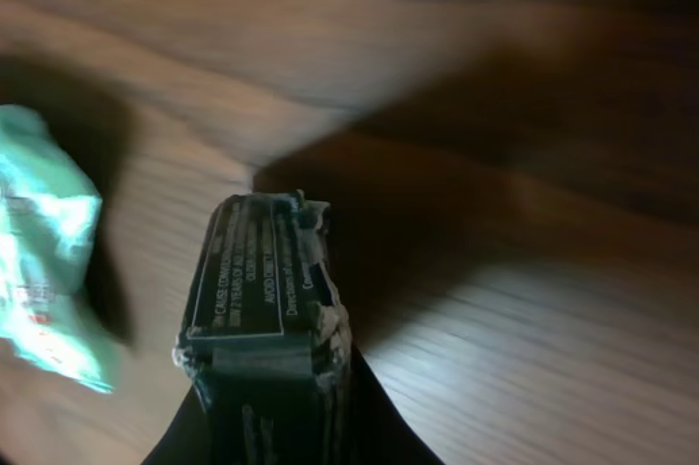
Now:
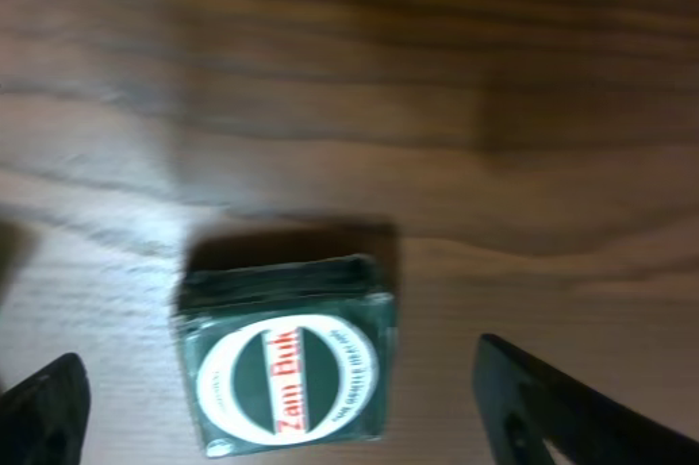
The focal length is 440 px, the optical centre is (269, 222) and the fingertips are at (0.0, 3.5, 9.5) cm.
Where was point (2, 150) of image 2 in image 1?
[126, 16]
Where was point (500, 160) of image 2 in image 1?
out of view
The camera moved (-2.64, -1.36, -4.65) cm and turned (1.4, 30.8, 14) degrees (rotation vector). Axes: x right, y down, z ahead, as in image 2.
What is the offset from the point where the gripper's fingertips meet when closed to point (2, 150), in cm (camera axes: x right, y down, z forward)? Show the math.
Same point in image 1: (126, 16)
Lens distortion: small
Without the rotation = (126, 16) rotated by (-1.4, -30.8, -14) degrees = (-308, 30)
Disparity in x = -308 − 2 = -310 px
Pixels from centre = -308 − 269 = -577 px
Depth = (focal length × move right − pixels from centre × move ahead) ÷ disparity = (440 × (-2.64) − (-577) × (-4.65)) ÷ (-310) = (-1161.6 − 2683.05) ÷ (-310) = -3844.65 ÷ (-310) = 12.4 cm
Right of the camera = (x − centre x) × depth ÷ focal length = (2 − 269) × 12.4 ÷ 440 = -7.5 cm
Down from the camera = (y − centre y) × depth ÷ focal length = (150 − 222) × 12.4 ÷ 440 = -2.0 cm
From the fingertips = (right, down, depth) − fingertips = (-7.5, -2.0, 12.4) − (0.0, 3.5, 9.5) = (-7.5, -5.5, 2.9) cm
Would closing now pinch that exact spot? no
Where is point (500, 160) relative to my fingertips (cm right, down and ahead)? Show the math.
Same point in image 1: out of view, so can't triangulate
Depth ≈ 13.5 cm
Right of the camera = (x − centre x) × depth ÷ focal length = (500 − 269) × 13.5 ÷ 440 = 7.1 cm
Down from the camera = (y − centre y) × depth ÷ focal length = (160 − 222) × 13.5 ÷ 440 = -1.9 cm
From the fingertips = (right, down, depth) − fingertips = (7.1, -1.9, 13.5) − (0.0, 3.5, 9.5) = (7.1, -5.4, 4.0) cm
Would closing now pinch that exact spot? no
